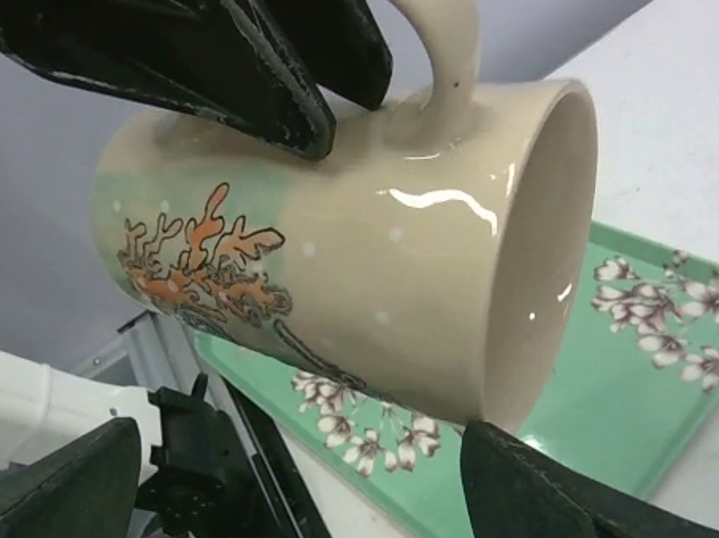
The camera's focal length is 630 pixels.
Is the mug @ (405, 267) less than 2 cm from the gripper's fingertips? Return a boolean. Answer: false
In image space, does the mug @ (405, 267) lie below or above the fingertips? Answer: above
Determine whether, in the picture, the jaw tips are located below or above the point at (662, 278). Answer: below
